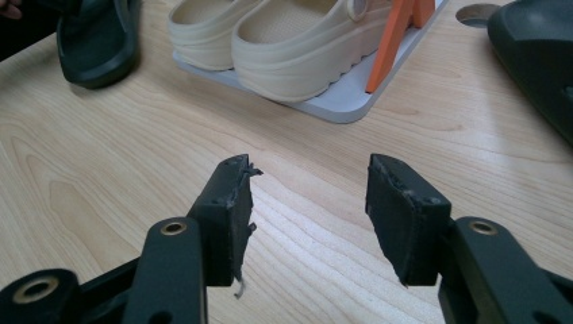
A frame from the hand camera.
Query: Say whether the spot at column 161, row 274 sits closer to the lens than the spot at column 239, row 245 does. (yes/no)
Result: Yes
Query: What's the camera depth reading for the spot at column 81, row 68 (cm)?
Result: About 32.8 cm from the camera.
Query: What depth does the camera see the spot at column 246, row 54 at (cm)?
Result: Estimated at 22.3 cm.
